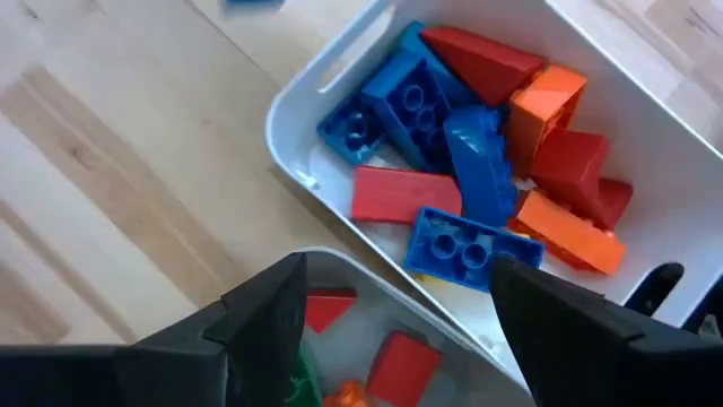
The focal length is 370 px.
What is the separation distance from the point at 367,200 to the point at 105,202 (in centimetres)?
16.0

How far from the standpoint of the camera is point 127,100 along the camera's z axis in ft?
0.743

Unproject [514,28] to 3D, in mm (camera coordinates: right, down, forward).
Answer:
(75, -90, 186)

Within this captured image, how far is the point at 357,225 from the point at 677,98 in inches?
9.41

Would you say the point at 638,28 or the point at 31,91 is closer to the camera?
the point at 31,91

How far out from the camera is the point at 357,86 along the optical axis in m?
0.209

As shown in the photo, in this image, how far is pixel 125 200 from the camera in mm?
223

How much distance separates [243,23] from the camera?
235 mm

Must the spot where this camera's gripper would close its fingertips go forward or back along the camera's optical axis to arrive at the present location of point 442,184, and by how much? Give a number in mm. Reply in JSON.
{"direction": "forward", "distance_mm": 93}

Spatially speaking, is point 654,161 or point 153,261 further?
point 153,261

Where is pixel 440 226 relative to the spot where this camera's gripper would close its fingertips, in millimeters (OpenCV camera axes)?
(26, -8, 80)

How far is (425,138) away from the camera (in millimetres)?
205

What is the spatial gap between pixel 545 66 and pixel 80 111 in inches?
10.60

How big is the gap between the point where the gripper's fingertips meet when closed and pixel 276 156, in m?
0.078

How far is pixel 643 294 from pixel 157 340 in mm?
224

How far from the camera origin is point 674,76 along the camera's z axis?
25.4cm

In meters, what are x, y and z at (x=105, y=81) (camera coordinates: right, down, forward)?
(-0.163, -0.077, 0.226)

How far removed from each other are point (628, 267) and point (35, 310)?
0.343 m

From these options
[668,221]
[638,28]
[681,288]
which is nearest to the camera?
[681,288]

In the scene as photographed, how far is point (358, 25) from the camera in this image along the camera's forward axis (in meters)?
0.162

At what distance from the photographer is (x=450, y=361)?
0.750 ft

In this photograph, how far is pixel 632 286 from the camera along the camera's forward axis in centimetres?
19.6

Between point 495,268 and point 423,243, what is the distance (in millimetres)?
84

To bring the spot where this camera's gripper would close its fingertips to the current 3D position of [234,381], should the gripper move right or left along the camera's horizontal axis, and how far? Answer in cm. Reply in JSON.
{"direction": "left", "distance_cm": 3.3}

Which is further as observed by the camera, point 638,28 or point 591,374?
point 638,28

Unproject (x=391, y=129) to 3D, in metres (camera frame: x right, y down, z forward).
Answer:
(0.013, -0.041, 0.201)

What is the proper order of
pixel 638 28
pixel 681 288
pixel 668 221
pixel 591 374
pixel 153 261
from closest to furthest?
pixel 591 374
pixel 681 288
pixel 668 221
pixel 153 261
pixel 638 28
